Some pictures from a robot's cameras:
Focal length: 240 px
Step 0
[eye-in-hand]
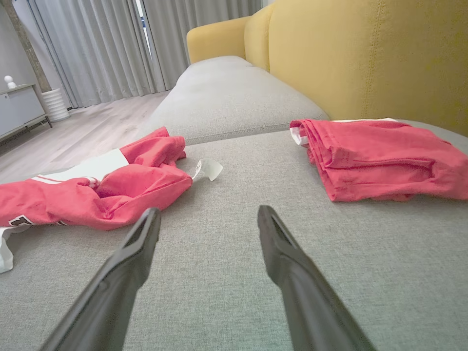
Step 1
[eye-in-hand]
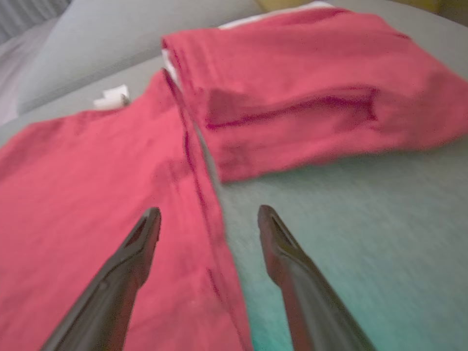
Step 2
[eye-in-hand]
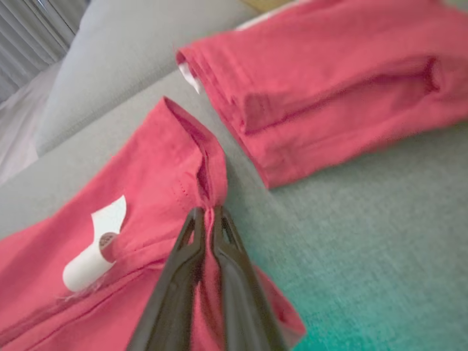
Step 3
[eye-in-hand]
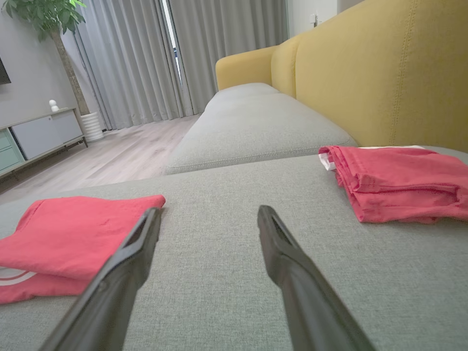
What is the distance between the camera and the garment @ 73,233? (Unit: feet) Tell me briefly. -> 0.8 feet or so.
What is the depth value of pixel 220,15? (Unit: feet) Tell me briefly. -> That's 10.6 feet.
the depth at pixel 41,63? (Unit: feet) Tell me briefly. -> Depth: 8.7 feet.
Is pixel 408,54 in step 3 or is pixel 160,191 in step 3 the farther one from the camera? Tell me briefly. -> Pixel 408,54 in step 3 is further.
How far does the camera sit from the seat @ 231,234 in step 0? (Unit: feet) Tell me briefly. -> Somewhere near 0.7 feet.
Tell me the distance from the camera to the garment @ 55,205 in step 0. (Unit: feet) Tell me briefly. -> Approximately 0.8 feet.
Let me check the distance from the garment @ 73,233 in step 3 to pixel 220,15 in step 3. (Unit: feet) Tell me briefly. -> Close to 12.0 feet.
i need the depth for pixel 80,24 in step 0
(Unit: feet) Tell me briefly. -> Its depth is about 9.9 feet.
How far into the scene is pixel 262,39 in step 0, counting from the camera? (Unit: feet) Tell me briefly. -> I'd estimate 5.1 feet.
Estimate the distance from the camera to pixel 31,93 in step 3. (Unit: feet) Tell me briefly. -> Looks like 8.0 feet.
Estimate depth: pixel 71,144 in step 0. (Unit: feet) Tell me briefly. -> The camera is 6.1 feet from pixel 71,144 in step 0.
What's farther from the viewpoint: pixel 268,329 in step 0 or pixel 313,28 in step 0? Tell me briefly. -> It would be pixel 313,28 in step 0.
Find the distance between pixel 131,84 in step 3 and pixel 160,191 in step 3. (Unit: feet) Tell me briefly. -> About 12.2 feet, straight-line.
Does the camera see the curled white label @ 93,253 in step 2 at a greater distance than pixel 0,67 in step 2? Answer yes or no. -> No.
